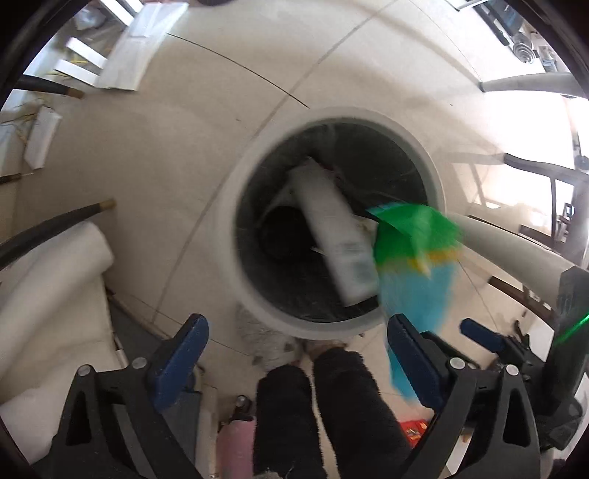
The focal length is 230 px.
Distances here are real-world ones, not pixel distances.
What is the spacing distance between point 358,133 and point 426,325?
0.703 feet

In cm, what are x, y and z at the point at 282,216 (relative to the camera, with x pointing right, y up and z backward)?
(-3.0, 6.0, -38.8)

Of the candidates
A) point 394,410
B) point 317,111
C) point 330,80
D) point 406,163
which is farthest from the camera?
point 394,410

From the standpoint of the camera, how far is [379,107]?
0.445 metres

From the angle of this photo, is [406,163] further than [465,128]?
No

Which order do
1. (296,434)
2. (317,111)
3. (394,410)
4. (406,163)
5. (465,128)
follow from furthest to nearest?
(394,410)
(465,128)
(296,434)
(406,163)
(317,111)

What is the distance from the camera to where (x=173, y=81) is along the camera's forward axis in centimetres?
34.0

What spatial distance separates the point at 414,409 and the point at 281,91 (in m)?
1.686

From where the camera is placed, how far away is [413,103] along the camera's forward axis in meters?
0.451

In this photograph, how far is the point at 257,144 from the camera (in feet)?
0.628

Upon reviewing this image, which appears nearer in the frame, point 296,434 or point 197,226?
point 296,434

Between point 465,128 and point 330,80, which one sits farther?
point 465,128

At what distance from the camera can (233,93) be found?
0.384m

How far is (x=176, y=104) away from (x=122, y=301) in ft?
1.773

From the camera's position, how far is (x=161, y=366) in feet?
0.204

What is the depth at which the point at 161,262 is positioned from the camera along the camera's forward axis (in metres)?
0.481

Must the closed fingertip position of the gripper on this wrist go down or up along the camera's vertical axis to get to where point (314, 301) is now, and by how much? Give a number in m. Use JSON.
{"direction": "down", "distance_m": 0.035}

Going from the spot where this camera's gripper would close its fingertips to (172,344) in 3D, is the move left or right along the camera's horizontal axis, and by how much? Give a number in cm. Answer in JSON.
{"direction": "left", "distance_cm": 5.1}

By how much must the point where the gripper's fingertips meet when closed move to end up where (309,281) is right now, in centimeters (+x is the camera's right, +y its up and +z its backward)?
(1.6, -1.2, -21.3)

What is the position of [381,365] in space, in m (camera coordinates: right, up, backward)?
(0.329, -0.456, -0.775)

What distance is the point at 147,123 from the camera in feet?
1.191

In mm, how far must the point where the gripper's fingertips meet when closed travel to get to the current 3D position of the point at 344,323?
163

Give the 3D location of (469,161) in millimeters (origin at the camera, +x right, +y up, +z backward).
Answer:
(554, 292, -537)

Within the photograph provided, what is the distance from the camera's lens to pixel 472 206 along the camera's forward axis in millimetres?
596

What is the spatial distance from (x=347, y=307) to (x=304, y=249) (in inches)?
5.56

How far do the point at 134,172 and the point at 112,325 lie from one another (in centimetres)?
39.2

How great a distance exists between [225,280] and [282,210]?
0.254m
